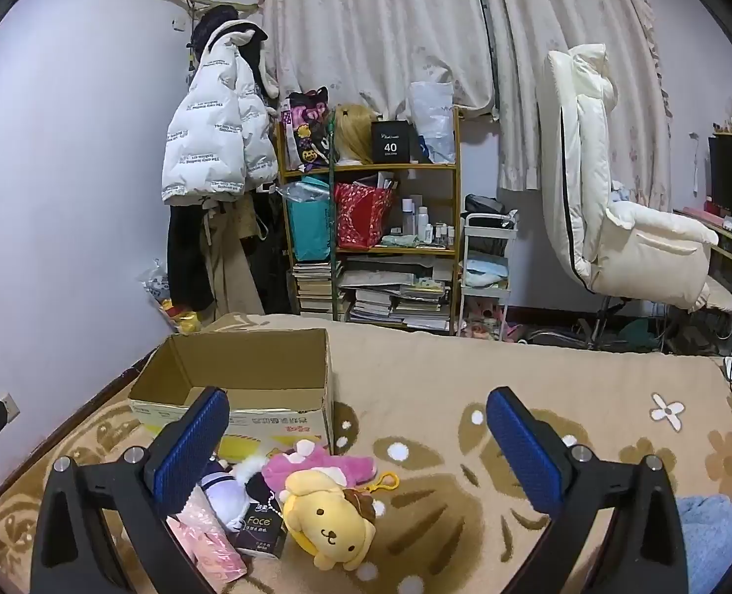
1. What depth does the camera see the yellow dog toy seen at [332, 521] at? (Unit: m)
~0.211 m
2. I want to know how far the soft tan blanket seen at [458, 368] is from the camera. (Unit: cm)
~49.2 cm
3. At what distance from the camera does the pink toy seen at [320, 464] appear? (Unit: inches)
~10.9 in
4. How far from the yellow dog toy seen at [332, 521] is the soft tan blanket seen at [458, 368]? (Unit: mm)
~345 mm
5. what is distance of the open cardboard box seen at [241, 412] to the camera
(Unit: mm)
~267 mm
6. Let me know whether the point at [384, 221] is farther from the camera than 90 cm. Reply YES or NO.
YES
